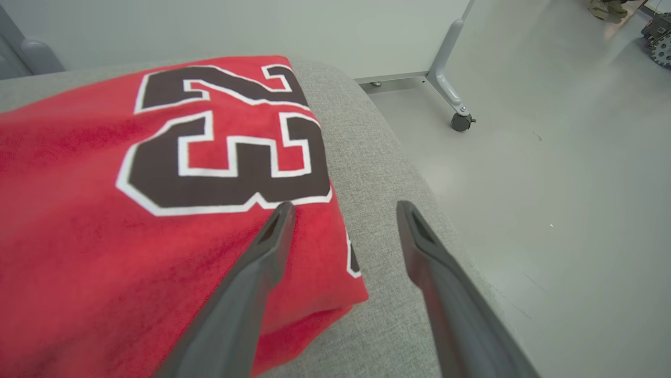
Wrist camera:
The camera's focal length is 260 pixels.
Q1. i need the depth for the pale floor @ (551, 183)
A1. 0.720 m

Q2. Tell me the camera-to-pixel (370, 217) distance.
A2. 0.167 m

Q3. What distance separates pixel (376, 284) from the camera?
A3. 0.144 m

